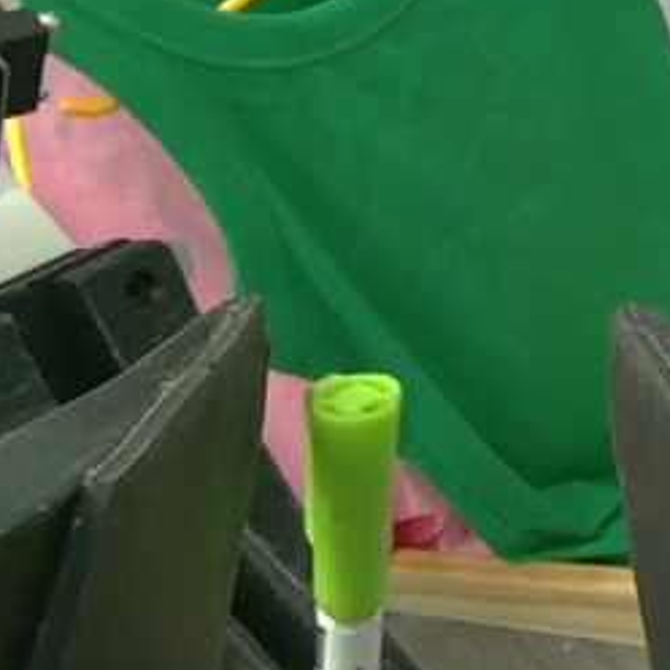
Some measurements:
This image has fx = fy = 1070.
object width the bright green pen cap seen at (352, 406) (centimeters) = 1.2
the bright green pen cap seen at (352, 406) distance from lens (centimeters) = 14.0
